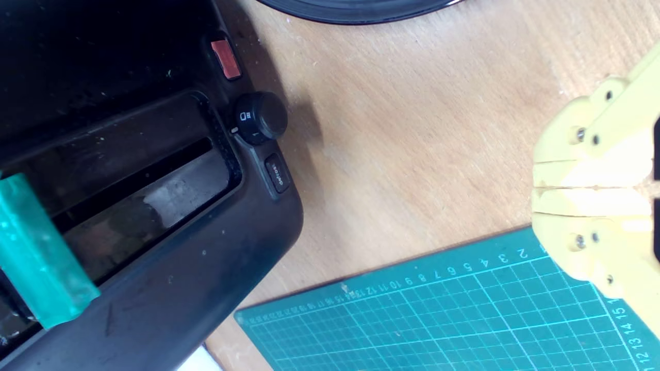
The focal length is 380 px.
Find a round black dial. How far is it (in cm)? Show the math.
Location: (261, 117)
Opposite edges: (256, 91), (265, 142)
Span in the image = √((265 − 256)² + (142 − 91)²) = 52 px
Actual span ≈ 3.6 cm
Depth = focal length × actual span / span in the image = 380 × 3.6 / 52 = 26.3 cm
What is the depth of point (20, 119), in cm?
17.0
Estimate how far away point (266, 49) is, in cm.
31.9
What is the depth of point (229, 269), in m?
0.255
